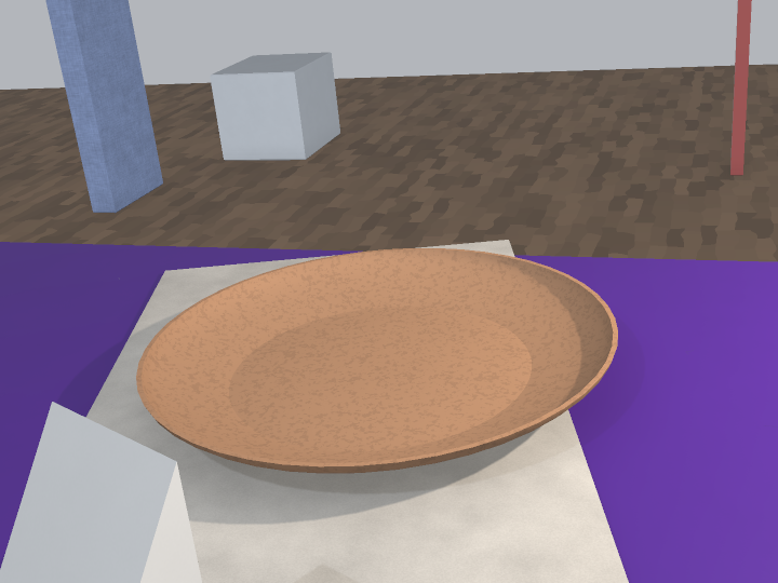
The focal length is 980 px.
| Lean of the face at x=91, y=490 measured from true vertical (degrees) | 34° |
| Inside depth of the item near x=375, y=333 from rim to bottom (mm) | 22 mm |
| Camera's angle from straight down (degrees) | 67° |
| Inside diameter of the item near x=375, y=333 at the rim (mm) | 252 mm |
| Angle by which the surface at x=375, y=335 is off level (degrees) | 0° |
